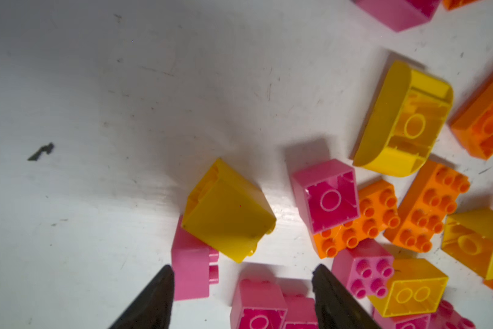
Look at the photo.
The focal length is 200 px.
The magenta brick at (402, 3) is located 14 cm from the end effector's fingertips.
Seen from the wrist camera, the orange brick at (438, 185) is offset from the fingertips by 14 cm to the right.
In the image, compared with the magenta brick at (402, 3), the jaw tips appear lower.
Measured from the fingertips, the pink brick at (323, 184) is 7 cm away.
